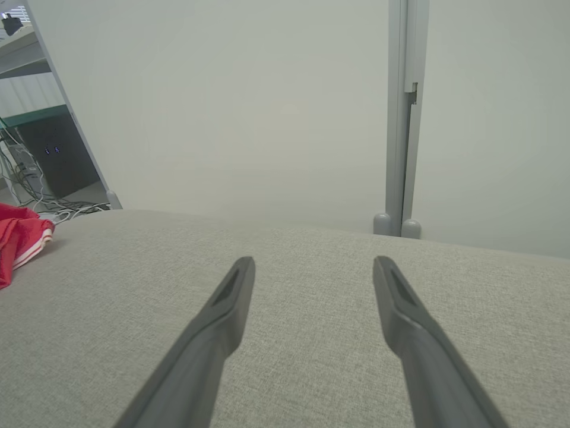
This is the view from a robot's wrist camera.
Which has the larger depth value, the surface at (x=357, y=72) or the surface at (x=135, y=279)?

the surface at (x=357, y=72)

What depth would a depth sensor at the camera report for the surface at (x=218, y=30)? A rough figure will do.

~65 cm

In this picture, how far from the camera is the surface at (x=10, y=345)? A rough figure will do.

~26 cm

checking depth order, the surface at (x=513, y=185) or the surface at (x=226, y=63) nearer the camera?

the surface at (x=513, y=185)

Depth to the surface at (x=323, y=315), please. A rough figure will do.

~23 cm

What's the 3D distance the surface at (x=135, y=279) to the surface at (x=323, y=315)? A rough figure will do.

~21 cm

